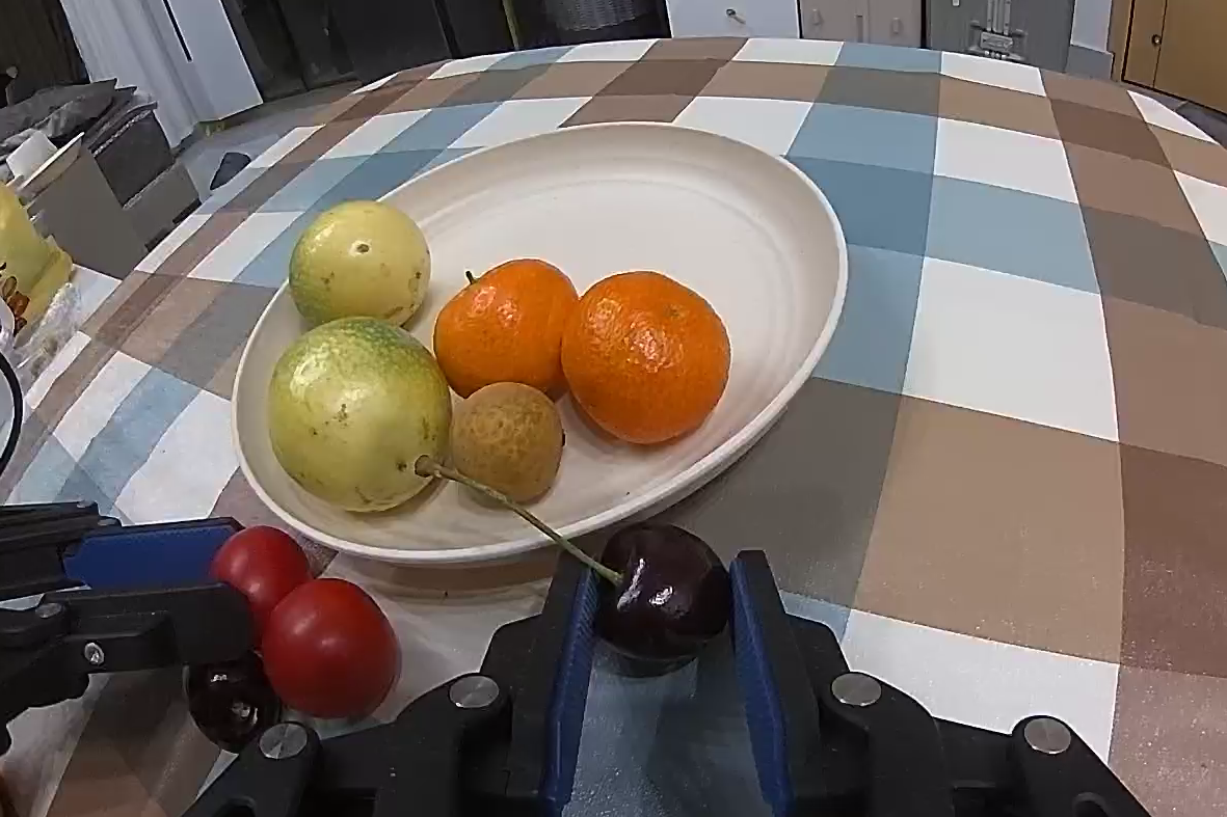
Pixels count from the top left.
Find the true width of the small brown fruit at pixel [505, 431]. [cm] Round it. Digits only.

3

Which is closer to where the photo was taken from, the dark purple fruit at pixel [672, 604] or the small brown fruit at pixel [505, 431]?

dark purple fruit

